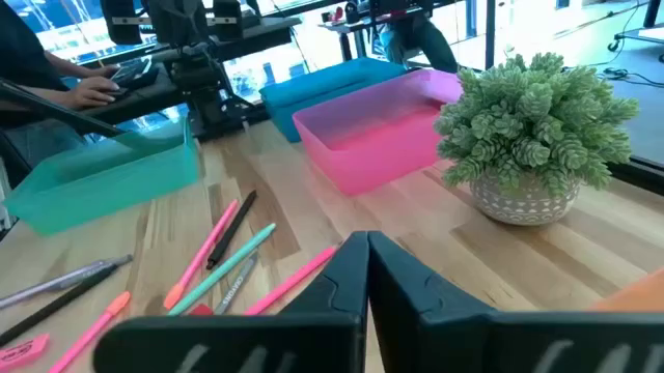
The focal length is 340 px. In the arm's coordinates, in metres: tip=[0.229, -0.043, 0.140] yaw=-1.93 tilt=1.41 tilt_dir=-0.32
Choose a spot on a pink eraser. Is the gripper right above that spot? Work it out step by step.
Pink eraser: at (24, 352)
Going straight down, the gripper lands: below the picture
Gap right in the picture ≈ -0.334 m
Gap up in the picture ≈ 0.099 m
Picture right, in the arm's axes = (cos(yaw), sin(yaw)) = (cos(-1.93), sin(-1.93)) = (-0.352, -0.936)
Picture up, in the arm's axes = (-sin(yaw), cos(yaw)) = (0.936, -0.352)
Move = gap right * picture right + gap up * picture up = -0.334 * (-0.352, -0.936) + 0.099 * (0.936, -0.352) = (0.210, 0.278) m
Target = tip + move = (0.229, -0.043) + (0.210, 0.278) = (0.439, 0.235) m
Distance to move = sqrt(0.210^2 + 0.278^2) = 0.348 m
Lined up (within 0.02 m)? 0.348 >= 0.02, so no
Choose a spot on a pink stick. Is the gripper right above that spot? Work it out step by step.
Pink stick: at (264, 304)
Going straight down, the gripper lands: below the picture
Gap right in the picture ≈ -0.111 m
Gap up in the picture ≈ 0.120 m
Picture right, in the arm's axes = (cos(yaw), sin(yaw)) = (cos(-1.93), sin(-1.93)) = (-0.352, -0.936)
Picture up, in the arm's axes = (-sin(yaw), cos(yaw)) = (0.936, -0.352)
Move = gap right * picture right + gap up * picture up = -0.111 * (-0.352, -0.936) + 0.120 * (0.936, -0.352) = (0.151, 0.062) m
Target = tip + move = (0.229, -0.043) + (0.151, 0.062) = (0.380, 0.019) m
Distance to move = sqrt(0.151^2 + 0.062^2) = 0.163 m
Lined up (within 0.02 m)? 0.163 >= 0.02, so no
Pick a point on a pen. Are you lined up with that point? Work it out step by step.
Pen: at (245, 250)
Going straight down, the gripper lands: below the picture
Gap right in the picture ≈ -0.145 m
Gap up in the picture ≈ 0.191 m
Picture right, in the arm's axes = (cos(yaw), sin(yaw)) = (cos(-1.93), sin(-1.93)) = (-0.352, -0.936)
Picture up, in the arm's axes = (-sin(yaw), cos(yaw)) = (0.936, -0.352)
Move = gap right * picture right + gap up * picture up = -0.145 * (-0.352, -0.936) + 0.191 * (0.936, -0.352) = (0.230, 0.068) m
Target = tip + move = (0.229, -0.043) + (0.230, 0.068) = (0.459, 0.025) m
Distance to move = sqrt(0.230^2 + 0.068^2) = 0.240 m
Lined up (within 0.02 m)? 0.240 >= 0.02, so no
